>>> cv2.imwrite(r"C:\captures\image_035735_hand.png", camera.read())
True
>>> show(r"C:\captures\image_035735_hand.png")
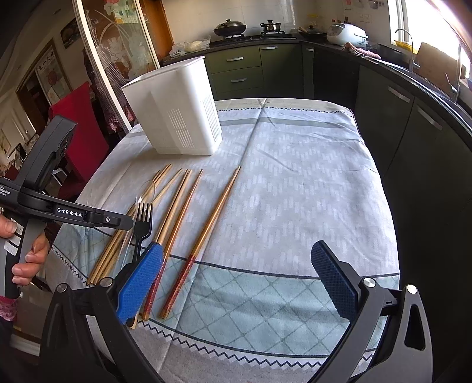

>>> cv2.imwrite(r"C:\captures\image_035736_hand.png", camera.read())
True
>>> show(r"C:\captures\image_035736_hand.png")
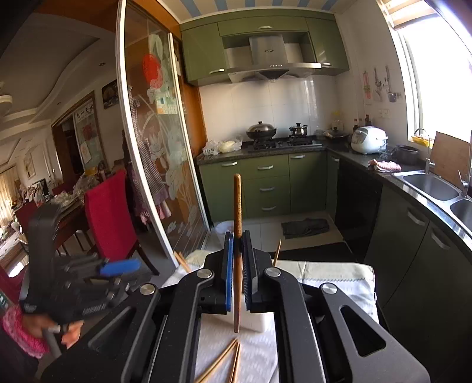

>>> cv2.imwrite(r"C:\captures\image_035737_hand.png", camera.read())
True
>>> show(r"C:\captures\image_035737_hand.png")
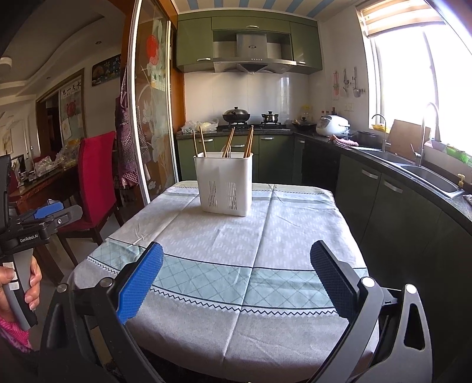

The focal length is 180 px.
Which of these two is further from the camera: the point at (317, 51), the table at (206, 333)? point at (317, 51)
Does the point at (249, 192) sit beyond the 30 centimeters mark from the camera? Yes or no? Yes
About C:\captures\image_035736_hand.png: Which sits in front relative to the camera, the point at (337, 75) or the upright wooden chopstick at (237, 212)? upright wooden chopstick at (237, 212)
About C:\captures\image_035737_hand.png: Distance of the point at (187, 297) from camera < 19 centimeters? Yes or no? No
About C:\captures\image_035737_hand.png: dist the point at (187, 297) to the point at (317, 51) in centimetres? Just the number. 260.0
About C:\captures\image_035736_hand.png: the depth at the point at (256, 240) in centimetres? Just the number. 176.1
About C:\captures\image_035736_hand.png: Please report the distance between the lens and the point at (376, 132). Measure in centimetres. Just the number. 105.6
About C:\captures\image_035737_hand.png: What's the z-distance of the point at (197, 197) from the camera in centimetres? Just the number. 59.9
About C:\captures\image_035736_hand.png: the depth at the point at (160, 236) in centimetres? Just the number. 100.4
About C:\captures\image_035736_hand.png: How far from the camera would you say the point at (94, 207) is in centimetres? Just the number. 77.5
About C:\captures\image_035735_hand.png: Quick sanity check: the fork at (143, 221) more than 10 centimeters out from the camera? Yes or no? Yes
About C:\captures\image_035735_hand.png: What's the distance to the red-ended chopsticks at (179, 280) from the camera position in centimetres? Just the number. 17.5
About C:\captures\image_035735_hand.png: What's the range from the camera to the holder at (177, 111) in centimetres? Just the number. 23.9
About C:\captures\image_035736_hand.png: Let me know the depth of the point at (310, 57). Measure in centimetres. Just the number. 143.2
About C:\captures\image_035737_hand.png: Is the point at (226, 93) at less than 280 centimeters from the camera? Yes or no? Yes
